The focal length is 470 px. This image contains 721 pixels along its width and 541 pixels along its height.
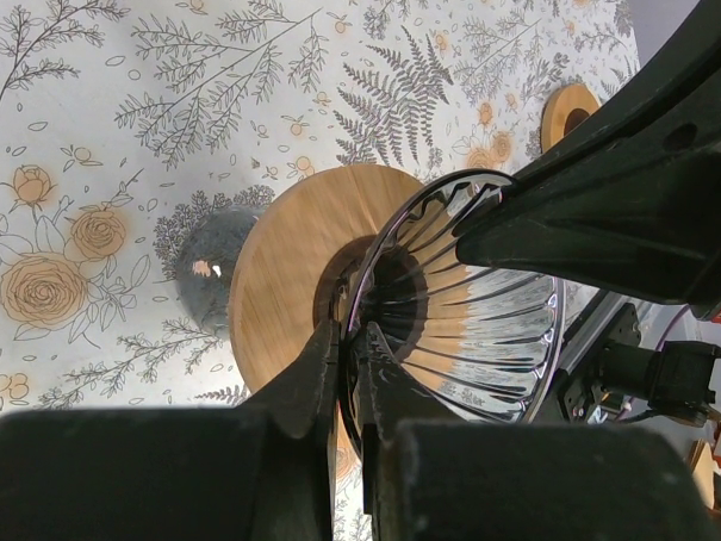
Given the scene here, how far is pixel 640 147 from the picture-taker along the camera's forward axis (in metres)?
0.133

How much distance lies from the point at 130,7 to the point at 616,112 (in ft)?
0.858

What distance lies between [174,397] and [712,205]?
0.939 ft

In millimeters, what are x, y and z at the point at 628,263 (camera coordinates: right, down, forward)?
(92, -2, 159)

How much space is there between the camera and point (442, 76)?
41.2cm

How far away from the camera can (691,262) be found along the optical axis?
0.484ft

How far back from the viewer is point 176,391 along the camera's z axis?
11.44 inches

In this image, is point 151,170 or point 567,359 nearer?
point 151,170

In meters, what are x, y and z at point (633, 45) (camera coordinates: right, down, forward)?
(0.365, -0.300, 0.620)

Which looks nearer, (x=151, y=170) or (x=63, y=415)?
(x=63, y=415)

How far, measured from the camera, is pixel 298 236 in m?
0.174

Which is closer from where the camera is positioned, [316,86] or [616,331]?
[316,86]

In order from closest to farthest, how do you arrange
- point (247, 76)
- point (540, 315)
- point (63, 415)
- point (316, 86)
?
1. point (63, 415)
2. point (540, 315)
3. point (247, 76)
4. point (316, 86)

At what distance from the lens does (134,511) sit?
3.0 centimetres

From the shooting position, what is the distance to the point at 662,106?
137 millimetres

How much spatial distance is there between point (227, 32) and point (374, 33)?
4.87 inches

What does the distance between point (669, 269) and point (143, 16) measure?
0.962 feet

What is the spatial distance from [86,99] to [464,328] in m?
0.234

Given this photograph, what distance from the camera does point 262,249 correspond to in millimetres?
167

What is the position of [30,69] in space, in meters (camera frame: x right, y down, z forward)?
(-0.170, -0.104, 0.235)

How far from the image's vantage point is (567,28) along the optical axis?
52.5cm

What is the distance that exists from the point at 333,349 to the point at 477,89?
0.393 meters

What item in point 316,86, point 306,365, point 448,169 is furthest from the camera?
point 448,169
